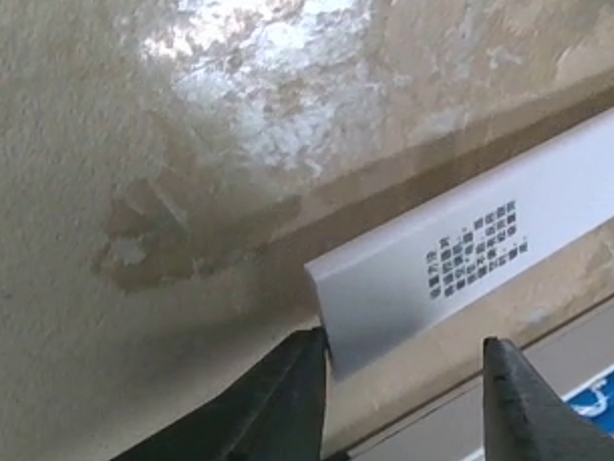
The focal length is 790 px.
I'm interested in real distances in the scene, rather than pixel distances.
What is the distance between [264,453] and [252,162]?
66 mm

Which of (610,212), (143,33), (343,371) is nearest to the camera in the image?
(143,33)

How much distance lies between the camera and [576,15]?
6.60 inches

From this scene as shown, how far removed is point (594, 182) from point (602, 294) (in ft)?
0.176

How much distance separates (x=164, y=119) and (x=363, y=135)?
3.9cm

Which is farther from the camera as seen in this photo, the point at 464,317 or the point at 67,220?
the point at 464,317

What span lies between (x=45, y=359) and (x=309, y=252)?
5.1cm

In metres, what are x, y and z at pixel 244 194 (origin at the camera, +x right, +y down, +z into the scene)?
(-0.011, -0.007, 0.151)

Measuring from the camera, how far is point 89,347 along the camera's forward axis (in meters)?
0.150

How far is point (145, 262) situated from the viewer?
0.485 feet

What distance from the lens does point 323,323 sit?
0.146 meters

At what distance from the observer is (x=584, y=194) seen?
0.170m

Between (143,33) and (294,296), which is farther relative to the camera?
(294,296)

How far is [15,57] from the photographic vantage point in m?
0.125

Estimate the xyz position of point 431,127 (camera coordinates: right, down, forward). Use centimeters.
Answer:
(2.6, -2.2, 16.3)

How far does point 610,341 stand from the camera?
0.197m

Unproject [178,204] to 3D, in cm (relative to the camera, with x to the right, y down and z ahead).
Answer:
(-2.2, -0.5, 14.6)

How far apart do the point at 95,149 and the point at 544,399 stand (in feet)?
0.269

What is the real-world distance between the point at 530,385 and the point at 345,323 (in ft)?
0.152

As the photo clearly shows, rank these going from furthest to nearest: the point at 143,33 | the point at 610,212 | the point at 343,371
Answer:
the point at 610,212 > the point at 343,371 > the point at 143,33

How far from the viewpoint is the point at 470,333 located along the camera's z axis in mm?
193

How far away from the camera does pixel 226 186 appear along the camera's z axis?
14.8cm
